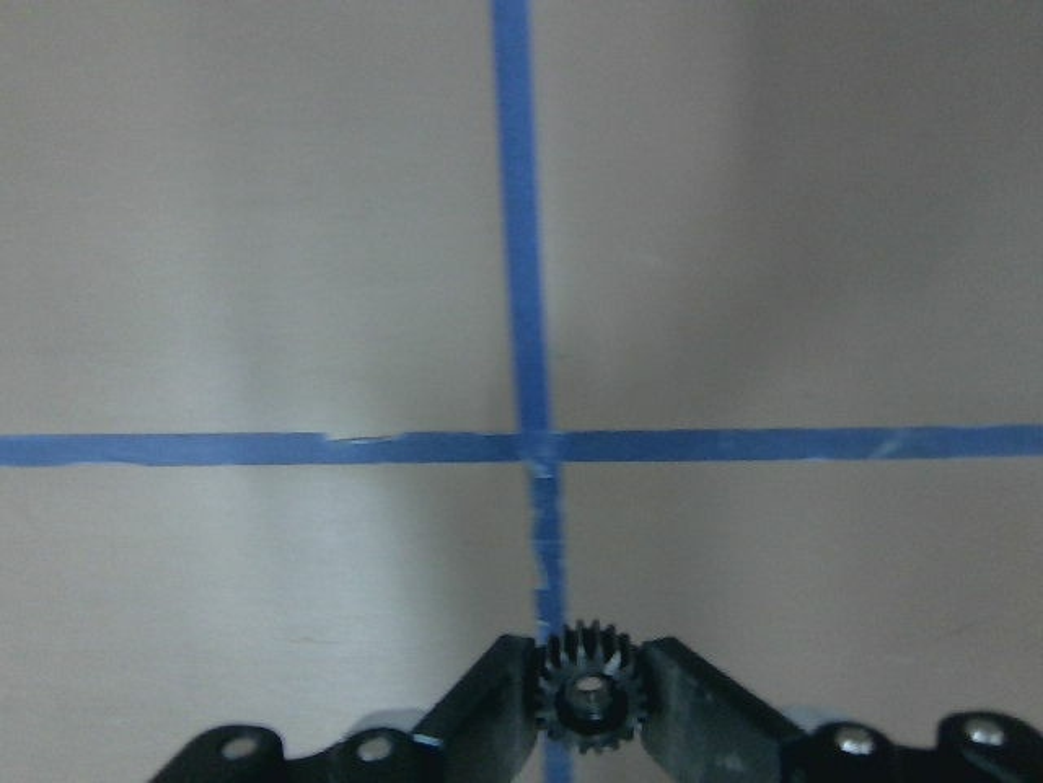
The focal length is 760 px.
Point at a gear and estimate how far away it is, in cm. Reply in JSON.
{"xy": [592, 705], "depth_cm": 13.3}
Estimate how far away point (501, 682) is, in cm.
12.3
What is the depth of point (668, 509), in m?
0.23
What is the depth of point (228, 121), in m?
0.21
